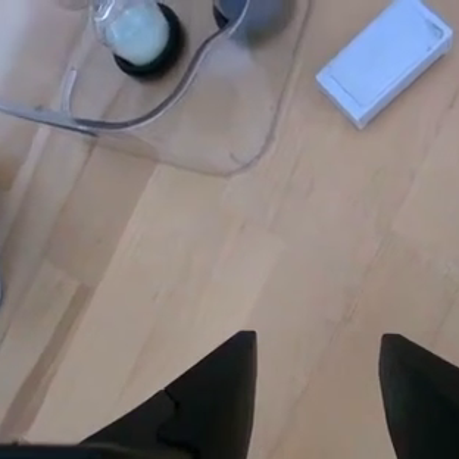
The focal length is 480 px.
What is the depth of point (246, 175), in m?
0.270
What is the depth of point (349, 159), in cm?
25.4
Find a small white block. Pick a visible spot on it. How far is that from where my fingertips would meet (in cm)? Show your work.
Where the fingertips would meet: at (316, 353), depth ≈ 11.0 cm
Small white block: at (400, 44), depth ≈ 23.5 cm
Ahead = object depth - fingertip depth = 23.5 - 11.0 = 12.5 cm
Right of the fingertips ≈ 5.4 cm
Down from the fingertips ≈ -13.1 cm
Distance = sqrt(ahead^2 + right^2 + down^2) = sqrt(12.5^2 + 5.4^2 + (-13.1)^2) = 18.9 cm
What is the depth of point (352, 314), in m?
0.247
